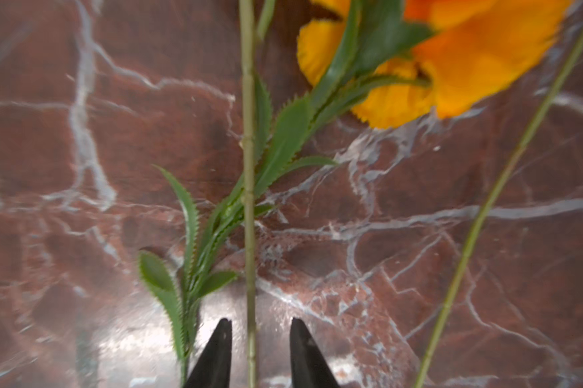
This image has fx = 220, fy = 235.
If an ultrasonic sensor beside the lens pinged both, which echo would return last: the thin bare green stem at pixel column 247, row 34 or the orange bloom at pixel column 493, row 38?
Answer: the thin bare green stem
If I put my fingers on the left side of the thin bare green stem at pixel column 247, row 34, from the camera's view, are they between the thin bare green stem at pixel column 247, row 34 and the orange bloom at pixel column 493, row 38?
Answer: no
If someone named the wrong side of the thin bare green stem at pixel column 247, row 34 for the orange bloom at pixel column 493, row 38 from the camera's view, which side would the error say: left or right?
Answer: left
